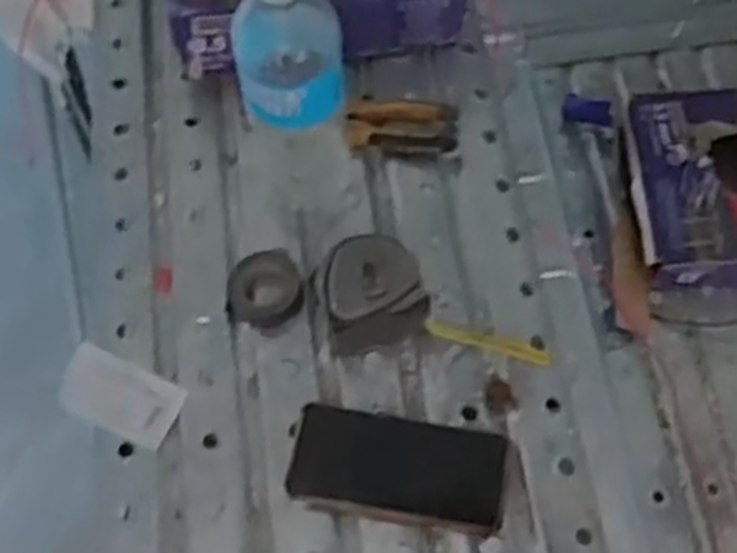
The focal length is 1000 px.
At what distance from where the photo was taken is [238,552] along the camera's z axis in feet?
2.449

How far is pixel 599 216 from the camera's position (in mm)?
1346

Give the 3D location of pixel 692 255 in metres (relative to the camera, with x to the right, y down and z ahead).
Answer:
(0.402, -0.026, 1.255)

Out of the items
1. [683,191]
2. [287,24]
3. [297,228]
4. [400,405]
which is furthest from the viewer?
[683,191]

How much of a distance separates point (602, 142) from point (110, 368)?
838 millimetres

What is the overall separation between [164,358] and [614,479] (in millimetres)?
619

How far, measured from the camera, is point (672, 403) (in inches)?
48.31

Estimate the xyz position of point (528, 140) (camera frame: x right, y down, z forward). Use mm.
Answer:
(220, -186, 1383)

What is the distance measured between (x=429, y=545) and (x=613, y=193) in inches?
29.60

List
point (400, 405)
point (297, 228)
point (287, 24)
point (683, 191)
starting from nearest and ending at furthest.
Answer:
point (287, 24) < point (400, 405) < point (297, 228) < point (683, 191)

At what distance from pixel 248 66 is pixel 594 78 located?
836mm

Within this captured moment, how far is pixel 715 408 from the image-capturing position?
1.228 meters

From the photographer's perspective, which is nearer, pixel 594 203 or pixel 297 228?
pixel 297 228

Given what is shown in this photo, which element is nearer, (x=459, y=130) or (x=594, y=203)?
(x=459, y=130)

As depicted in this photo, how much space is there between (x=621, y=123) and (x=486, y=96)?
0.506 metres

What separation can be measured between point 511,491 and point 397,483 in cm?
8.6

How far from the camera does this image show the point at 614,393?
123.4 cm

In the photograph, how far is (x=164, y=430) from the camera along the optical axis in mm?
783

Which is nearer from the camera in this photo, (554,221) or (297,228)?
(297,228)

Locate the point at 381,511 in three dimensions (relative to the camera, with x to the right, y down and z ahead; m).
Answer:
(0.010, 0.176, 0.752)

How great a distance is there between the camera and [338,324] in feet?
2.564

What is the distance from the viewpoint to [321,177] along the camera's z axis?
2.806ft

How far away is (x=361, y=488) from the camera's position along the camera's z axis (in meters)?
0.757
